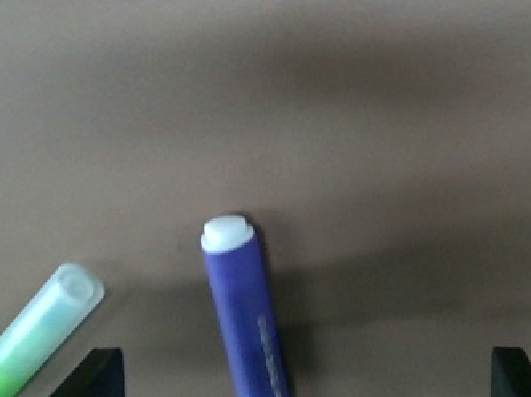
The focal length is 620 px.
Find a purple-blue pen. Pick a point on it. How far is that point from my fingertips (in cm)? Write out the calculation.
Where the fingertips would meet: pixel (309, 361), depth: about 16.4 cm
Purple-blue pen: pixel (231, 244), depth: about 17.2 cm
Ahead = object depth - fingertip depth = 17.2 - 16.4 = 0.8 cm
Right of the fingertips: about -2.2 cm
Down from the fingertips: about -3.0 cm
Straight-line distance = sqrt(ahead^2 + right^2 + down^2) = sqrt(0.8^2 + (-2.2)^2 + (-3.0)^2) = 3.8 cm
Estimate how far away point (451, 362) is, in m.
0.188
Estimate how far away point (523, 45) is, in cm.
16.3
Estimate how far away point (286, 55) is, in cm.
16.6
